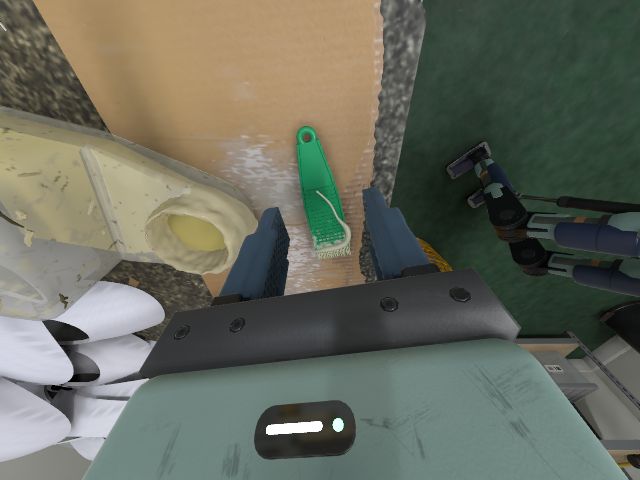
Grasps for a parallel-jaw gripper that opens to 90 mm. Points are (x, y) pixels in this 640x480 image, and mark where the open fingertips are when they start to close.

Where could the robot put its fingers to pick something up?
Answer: [[292, 208], [352, 195]]

